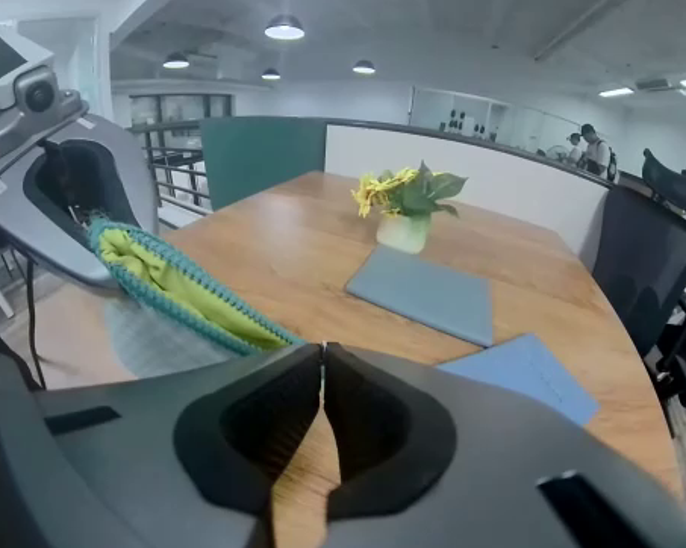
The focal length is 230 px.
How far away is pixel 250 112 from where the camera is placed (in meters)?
4.24

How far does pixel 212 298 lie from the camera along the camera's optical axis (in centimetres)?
8.9

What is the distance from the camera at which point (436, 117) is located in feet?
13.19

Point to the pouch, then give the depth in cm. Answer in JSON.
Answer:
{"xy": [179, 289], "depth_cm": 8.2}

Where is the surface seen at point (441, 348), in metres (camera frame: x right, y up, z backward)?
(0.126, -0.099, -0.287)

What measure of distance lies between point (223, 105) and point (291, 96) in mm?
1582

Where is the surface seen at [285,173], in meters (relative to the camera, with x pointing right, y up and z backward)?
(-0.258, 0.449, -0.938)

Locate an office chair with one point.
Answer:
(656,273)

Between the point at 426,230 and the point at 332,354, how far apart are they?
381 mm

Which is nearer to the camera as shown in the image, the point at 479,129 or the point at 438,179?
the point at 438,179

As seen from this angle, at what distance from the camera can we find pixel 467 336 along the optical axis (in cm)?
29.7

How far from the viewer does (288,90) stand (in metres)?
3.84

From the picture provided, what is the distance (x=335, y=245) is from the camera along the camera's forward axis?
17.87 inches

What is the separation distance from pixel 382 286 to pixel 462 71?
5.23 metres

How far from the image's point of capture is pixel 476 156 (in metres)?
0.65

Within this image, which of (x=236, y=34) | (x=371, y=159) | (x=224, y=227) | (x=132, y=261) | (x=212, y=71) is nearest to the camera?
(x=132, y=261)

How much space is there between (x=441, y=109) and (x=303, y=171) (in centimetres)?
475.0

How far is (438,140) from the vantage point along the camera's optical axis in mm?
672

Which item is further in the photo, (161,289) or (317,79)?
(317,79)
